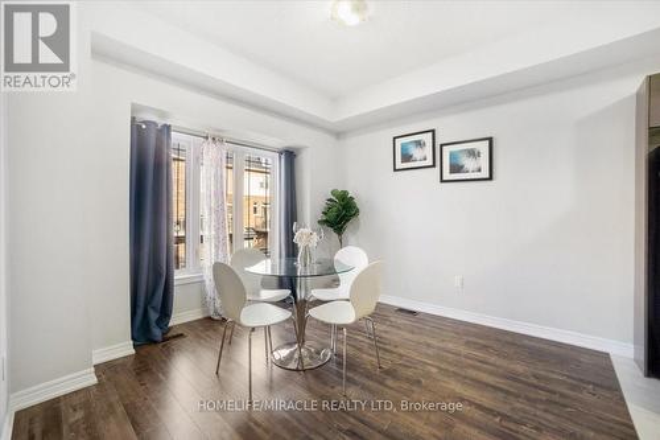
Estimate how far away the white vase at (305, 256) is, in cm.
257.3
